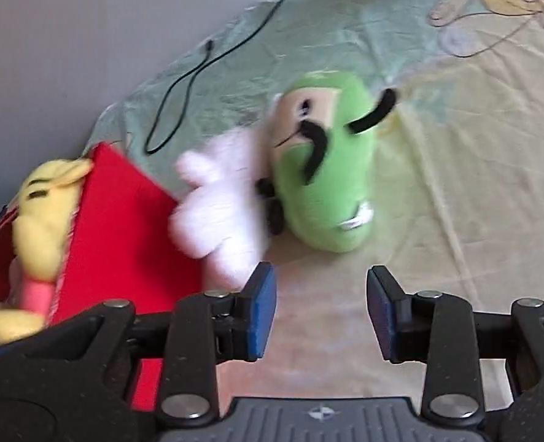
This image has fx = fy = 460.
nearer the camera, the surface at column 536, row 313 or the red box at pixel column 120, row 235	surface at column 536, row 313
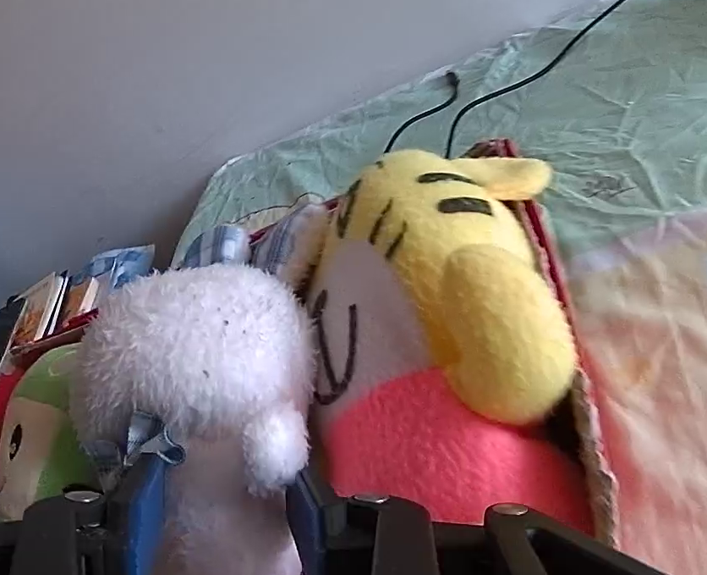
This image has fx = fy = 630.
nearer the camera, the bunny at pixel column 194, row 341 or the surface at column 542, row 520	surface at column 542, row 520
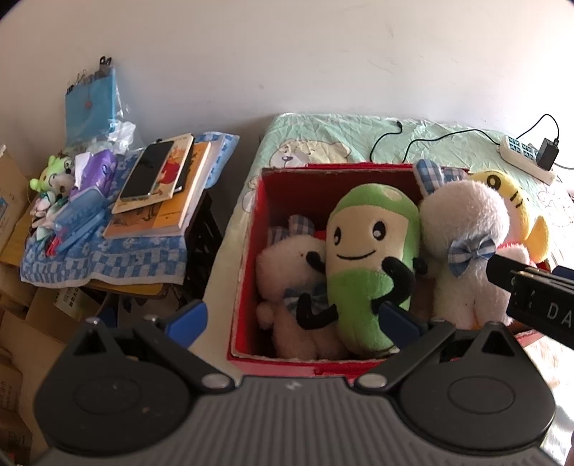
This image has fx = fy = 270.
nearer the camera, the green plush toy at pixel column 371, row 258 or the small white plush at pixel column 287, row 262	green plush toy
